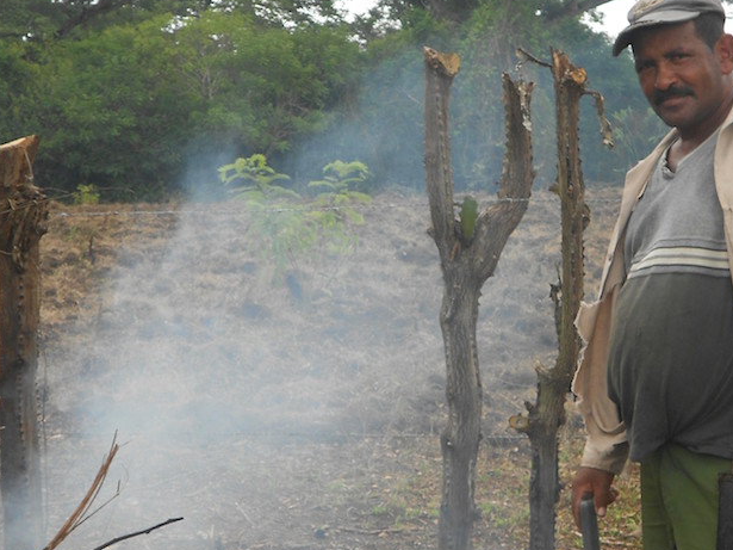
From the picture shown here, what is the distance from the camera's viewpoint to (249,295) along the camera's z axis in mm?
8340

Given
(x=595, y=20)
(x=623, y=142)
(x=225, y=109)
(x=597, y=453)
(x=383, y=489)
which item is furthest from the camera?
(x=595, y=20)

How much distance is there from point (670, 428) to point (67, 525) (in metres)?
1.33

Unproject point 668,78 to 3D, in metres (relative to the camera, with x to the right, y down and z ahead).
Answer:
(0.67, -0.44, 2.22)

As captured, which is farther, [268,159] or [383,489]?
[268,159]

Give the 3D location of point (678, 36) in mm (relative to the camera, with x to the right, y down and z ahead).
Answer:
(691, -527, 2207)

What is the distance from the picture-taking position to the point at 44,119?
11999 mm

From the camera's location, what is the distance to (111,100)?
39.1 ft

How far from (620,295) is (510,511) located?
10.4ft

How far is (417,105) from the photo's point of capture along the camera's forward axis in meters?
12.6

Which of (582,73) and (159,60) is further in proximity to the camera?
(159,60)

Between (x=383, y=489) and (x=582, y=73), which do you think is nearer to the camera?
(x=582, y=73)

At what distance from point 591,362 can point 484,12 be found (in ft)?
37.3

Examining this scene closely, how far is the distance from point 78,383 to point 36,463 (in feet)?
12.1

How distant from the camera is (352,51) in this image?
1305 cm

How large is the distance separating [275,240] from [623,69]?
357 inches

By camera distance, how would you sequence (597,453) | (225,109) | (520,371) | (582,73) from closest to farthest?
(597,453) → (582,73) → (520,371) → (225,109)

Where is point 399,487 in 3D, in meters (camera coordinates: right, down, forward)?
(0.19, 1.20, 5.48)

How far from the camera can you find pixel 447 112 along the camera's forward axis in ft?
11.0

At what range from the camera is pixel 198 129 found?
38.5ft

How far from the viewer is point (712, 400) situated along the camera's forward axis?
2115 mm

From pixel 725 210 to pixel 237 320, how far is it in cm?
629

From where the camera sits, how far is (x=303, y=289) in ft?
27.8
